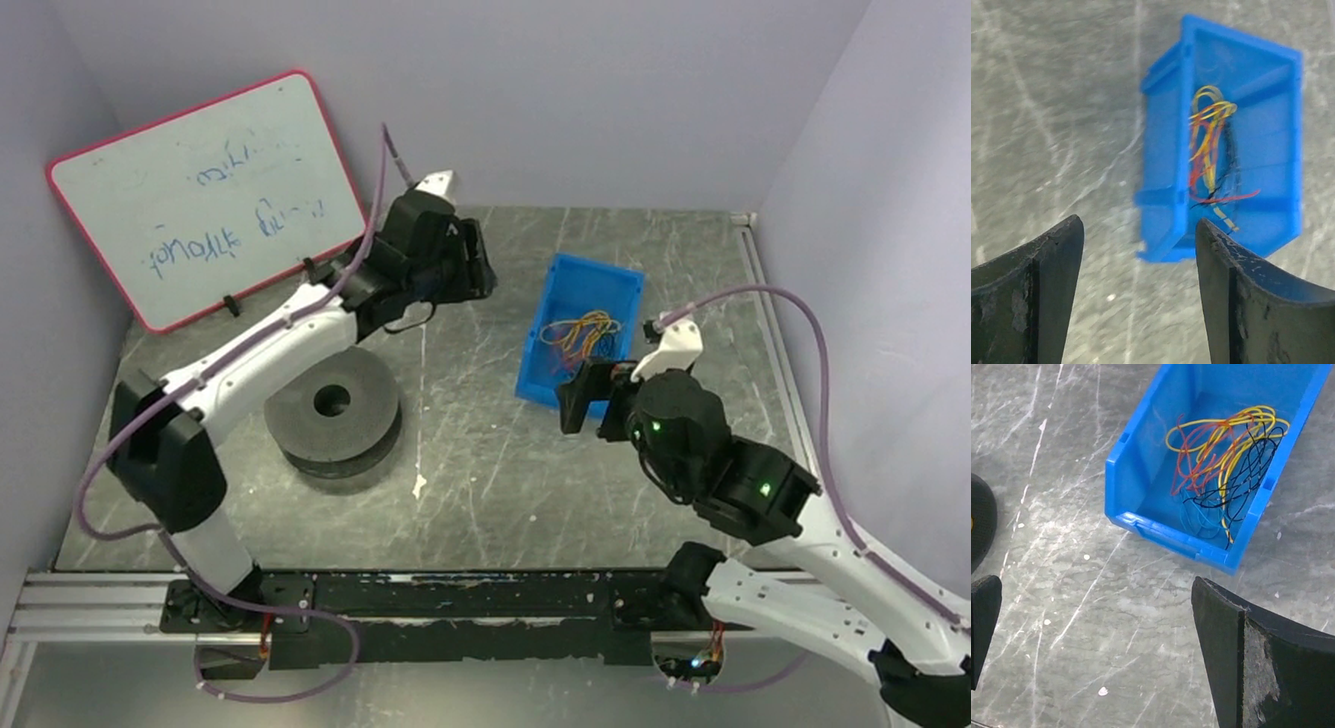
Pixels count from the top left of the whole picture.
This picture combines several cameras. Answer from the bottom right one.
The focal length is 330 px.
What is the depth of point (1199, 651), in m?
0.355
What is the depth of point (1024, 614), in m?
0.423
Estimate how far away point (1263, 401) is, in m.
0.404
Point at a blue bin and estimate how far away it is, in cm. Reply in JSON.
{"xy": [1139, 478], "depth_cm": 38.5}
